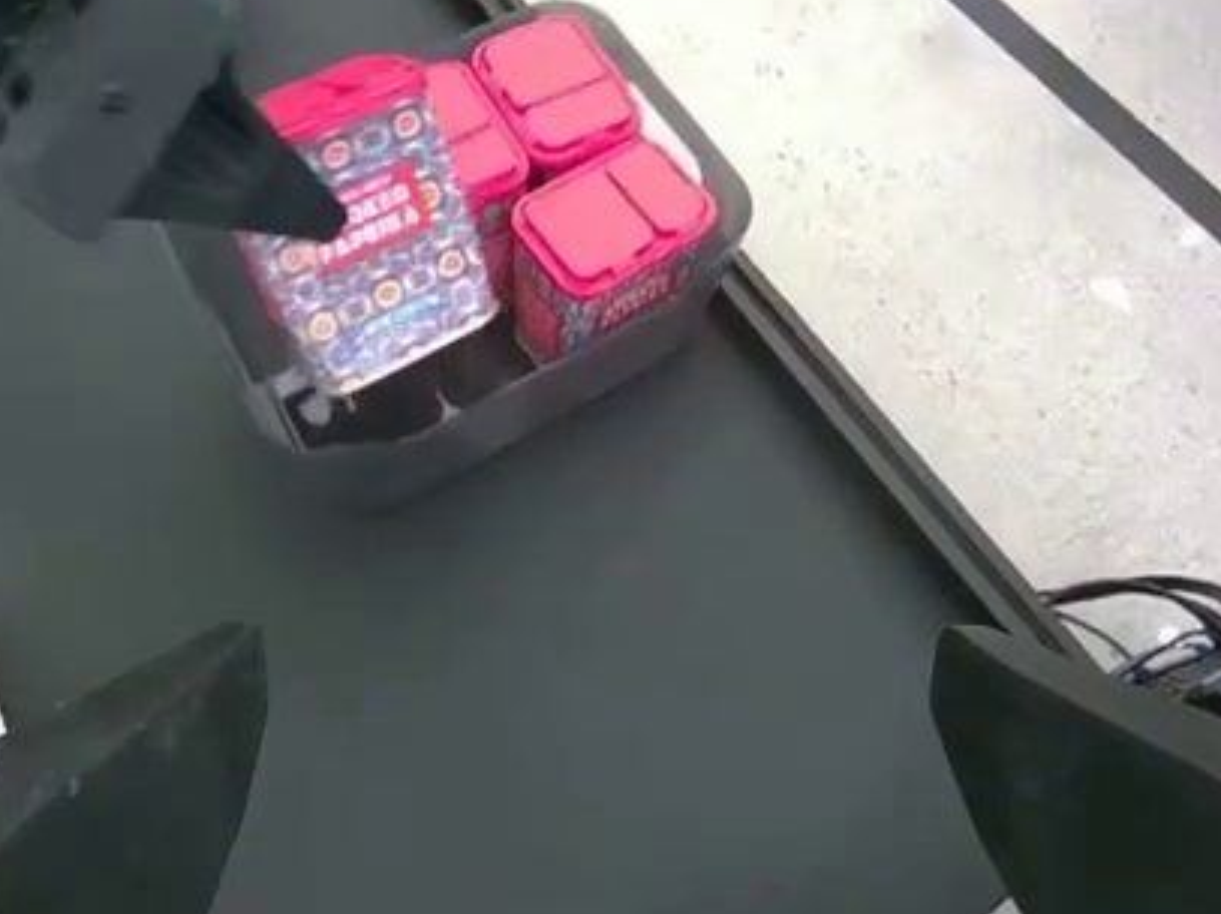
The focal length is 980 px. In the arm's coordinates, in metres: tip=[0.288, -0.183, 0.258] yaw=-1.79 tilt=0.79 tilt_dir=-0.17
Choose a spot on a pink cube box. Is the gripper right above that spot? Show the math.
Pink cube box: at (359, 208)
Going straight down, the gripper lands at: (577, 852)
Gap right in the image ≈ -0.061 m
Gap up in the image ≈ 0.165 m
Image right, in the arm's axes = (cos(yaw), sin(yaw)) = (cos(-1.79), sin(-1.79)) = (-0.217, -0.976)
Image up, in the arm's axes = (-sin(yaw), cos(yaw)) = (0.976, -0.217)
Move = gap right × image right + gap up × image up = -0.061 × (-0.217, -0.976) + 0.165 × (0.976, -0.217) = (0.174, 0.024) m
Target = tip + move = (0.288, -0.183) + (0.174, 0.024) = (0.462, -0.159) m
Distance to move = √(0.174² + 0.024²) = 0.176 m
Lined up (within 0.02 m)? 0.176 ≥ 0.02, so no
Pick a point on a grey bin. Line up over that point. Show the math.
Grey bin: at (446, 431)
Going straight down, the gripper lands at: (577, 852)
Gap right in the image ≈ -0.045 m
Gap up in the image ≈ 0.141 m
Image right, in the arm's axes = (cos(yaw), sin(yaw)) = (cos(-1.79), sin(-1.79)) = (-0.217, -0.976)
Image up, in the arm's axes = (-sin(yaw), cos(yaw)) = (0.976, -0.217)
Move = gap right × image right + gap up × image up = -0.045 × (-0.217, -0.976) + 0.141 × (0.976, -0.217) = (0.147, 0.013) m
Target = tip + move = (0.288, -0.183) + (0.147, 0.013) = (0.435, -0.170) m
Distance to move = √(0.147² + 0.013²) = 0.148 m
Lined up already (within 0.02 m)? 0.148 ≥ 0.02, so no
